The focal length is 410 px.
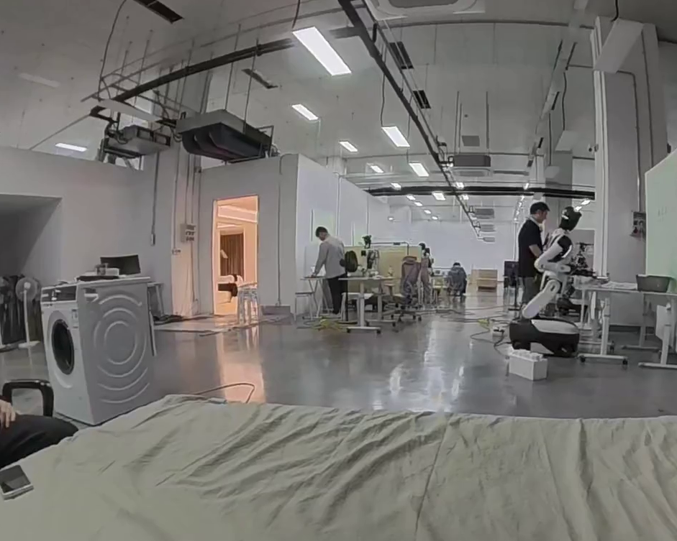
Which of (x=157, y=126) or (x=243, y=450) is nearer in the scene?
(x=243, y=450)

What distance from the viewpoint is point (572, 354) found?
11.351 ft

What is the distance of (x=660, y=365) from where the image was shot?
2841mm

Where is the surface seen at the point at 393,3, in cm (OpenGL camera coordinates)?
(31.7, 244.6, -329.2)

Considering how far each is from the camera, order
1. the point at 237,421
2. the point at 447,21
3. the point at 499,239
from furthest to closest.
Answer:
the point at 499,239 → the point at 447,21 → the point at 237,421

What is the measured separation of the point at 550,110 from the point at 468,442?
758.2 centimetres

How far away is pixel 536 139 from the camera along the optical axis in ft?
23.343

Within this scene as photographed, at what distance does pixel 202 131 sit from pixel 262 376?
4.883 meters

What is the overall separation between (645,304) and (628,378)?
6.640 ft

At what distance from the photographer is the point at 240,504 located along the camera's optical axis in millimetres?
566

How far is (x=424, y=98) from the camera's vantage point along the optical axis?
25.264ft

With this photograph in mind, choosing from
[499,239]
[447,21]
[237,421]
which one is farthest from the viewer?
[499,239]

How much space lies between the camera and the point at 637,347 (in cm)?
363.4

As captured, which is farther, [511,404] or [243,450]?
[511,404]

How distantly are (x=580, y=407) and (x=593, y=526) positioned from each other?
85.31 inches

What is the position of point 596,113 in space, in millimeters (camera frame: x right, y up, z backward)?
(3808, 2709, -5373)

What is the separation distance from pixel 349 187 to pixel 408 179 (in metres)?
1.166

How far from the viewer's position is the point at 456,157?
7.669 meters

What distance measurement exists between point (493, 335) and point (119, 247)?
654.5cm

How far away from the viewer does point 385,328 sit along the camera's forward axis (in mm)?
5692

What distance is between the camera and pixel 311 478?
646 mm

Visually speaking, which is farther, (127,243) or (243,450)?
(127,243)

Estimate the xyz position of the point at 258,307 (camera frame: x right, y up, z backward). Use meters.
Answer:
(-1.413, -0.601, -7.220)
